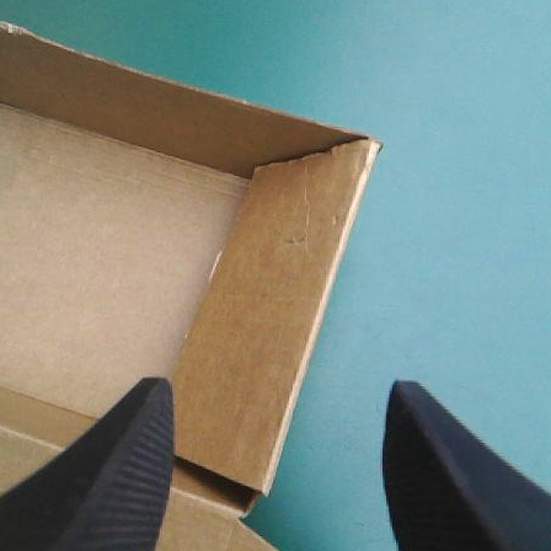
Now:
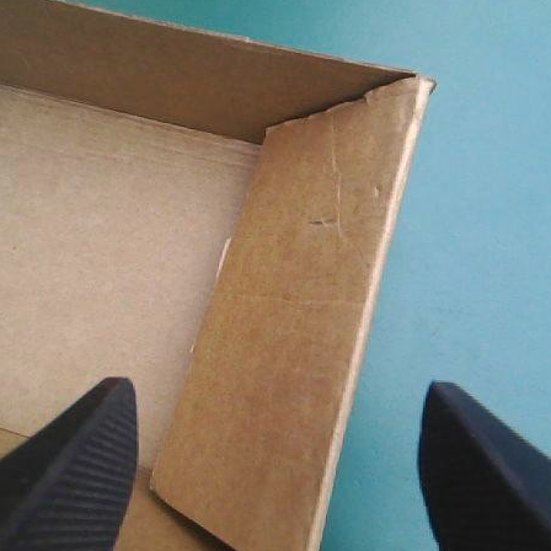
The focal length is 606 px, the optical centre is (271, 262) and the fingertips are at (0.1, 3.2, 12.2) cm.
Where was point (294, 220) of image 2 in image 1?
[273, 239]
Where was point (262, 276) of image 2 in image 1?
[246, 280]
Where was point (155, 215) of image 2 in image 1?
[158, 229]
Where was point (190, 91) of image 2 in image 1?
[195, 135]
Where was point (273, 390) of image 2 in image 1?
[250, 361]
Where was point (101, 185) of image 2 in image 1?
[114, 202]
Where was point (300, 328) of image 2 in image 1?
[272, 317]
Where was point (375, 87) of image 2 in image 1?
[339, 144]
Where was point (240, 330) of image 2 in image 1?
[226, 320]
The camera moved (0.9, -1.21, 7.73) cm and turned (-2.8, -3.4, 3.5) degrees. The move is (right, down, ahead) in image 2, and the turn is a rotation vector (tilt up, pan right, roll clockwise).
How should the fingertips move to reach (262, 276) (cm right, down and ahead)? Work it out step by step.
In image 1: (246, 280)
Lens distortion: small
Corrected for the turn = (246, 280) rotated by (2.8, 3.4, -3.5) degrees = (282, 251)
Parallax in y = 251 − 276 = -25 px
Pixels from centre = 251 − 262 = -11 px
Depth = (focal length × move down − pixels from centre × move ahead) ÷ parallax = (606 × (-1.21) − (-11) × 7.73) ÷ (-25) = (-733.26 − (-85.03)) ÷ (-25) = -648.23 ÷ (-25) = 25.9 cm
Right of the camera = (x − centre x) × depth ÷ focal length = (262 − 271) × 25.9 ÷ 606 = -0.4 cm
Down from the camera = (y − centre y) × depth ÷ focal length = (276 − 262) × 25.9 ÷ 606 = 0.6 cm
From the fingertips = (right, down, depth) − fingertips = (-0.4, 0.6, 25.9) − (0.1, 3.2, 12.2) = (-0.5, -2.6, 13.7) cm
Between the fingers? no
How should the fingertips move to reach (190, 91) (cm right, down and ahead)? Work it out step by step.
In image 1: (195, 135)
Lens distortion: small
Corrected for the turn = (195, 135) rotated by (2.8, 3.4, -3.5) degrees = (222, 108)
Parallax in x = 222 − 190 = 32 px
Pixels from centre = 222 − 271 = -49 px
Depth = (focal length × move right − pixels from centre × move ahead) ÷ parallax = (606 × 0.9 − (-49) × 7.73) ÷ 32 = (545.4 − (-378.77)) ÷ 32 = 924.17 ÷ 32 = 28.9 cm
Right of the camera = (x − centre x) × depth ÷ focal length = (190 − 271) × 28.9 ÷ 606 = -3.9 cm
Down from the camera = (y − centre y) × depth ÷ focal length = (91 − 262) × 28.9 ÷ 606 = -8.2 cm
From the fingertips = (right, down, depth) − fingertips = (-3.9, -8.2, 28.9) − (0.1, 3.2, 12.2) = (-4.0, -11.4, 16.7) cm
Between the fingers? no
